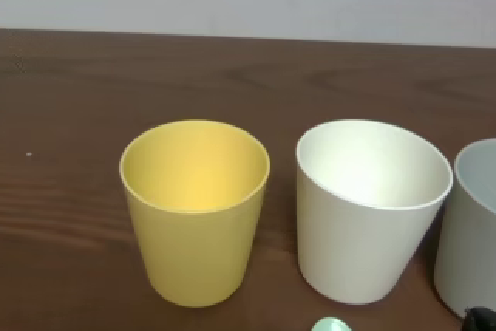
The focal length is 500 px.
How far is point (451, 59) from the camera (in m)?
0.544
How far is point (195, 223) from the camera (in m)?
0.227
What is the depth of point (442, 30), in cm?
55.8
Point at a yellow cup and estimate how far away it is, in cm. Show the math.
Position in the image: (195, 161)
Edges: (163, 296), (205, 121)
Apparent span = sqrt((205 - 163)**2 + (296 - 121)**2) = 180 px
Actual span ~ 10.0 cm
Distance = focal length * actual span / apparent span = 500 * 10.0 / 180 = 27.8 cm
